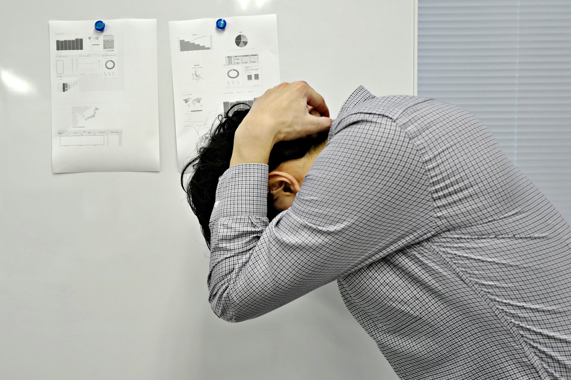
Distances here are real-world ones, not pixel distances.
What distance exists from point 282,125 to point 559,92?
1085 mm

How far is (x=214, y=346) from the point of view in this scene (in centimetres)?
94

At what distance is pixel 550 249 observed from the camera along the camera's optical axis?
1.54 ft

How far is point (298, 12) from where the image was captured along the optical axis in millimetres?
891

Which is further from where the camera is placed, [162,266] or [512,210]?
[162,266]

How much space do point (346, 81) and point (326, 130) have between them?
341 millimetres

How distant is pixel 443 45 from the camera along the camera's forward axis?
1146 mm

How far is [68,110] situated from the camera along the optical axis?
930 mm

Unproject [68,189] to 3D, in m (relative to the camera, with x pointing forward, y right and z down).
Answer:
(0.94, -0.57, 0.00)

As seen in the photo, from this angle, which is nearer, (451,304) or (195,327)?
(451,304)

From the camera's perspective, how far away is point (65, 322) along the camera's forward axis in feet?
3.11

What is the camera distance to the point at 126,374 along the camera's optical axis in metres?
0.94

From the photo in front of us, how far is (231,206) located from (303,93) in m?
0.24

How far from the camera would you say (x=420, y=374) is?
0.58m

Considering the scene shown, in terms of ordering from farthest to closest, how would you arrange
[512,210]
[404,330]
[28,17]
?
1. [28,17]
2. [404,330]
3. [512,210]

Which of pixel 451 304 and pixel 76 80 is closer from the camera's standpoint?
pixel 451 304

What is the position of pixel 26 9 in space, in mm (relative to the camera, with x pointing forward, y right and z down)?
(913, -662, -463)

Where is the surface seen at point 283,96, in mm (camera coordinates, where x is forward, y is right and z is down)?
(620, -3, -163)

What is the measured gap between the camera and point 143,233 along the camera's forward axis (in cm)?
94

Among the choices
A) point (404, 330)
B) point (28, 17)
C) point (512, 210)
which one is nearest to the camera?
point (512, 210)

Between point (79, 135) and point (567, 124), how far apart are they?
1479 millimetres

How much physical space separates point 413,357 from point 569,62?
1.16m

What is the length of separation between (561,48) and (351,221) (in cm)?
118
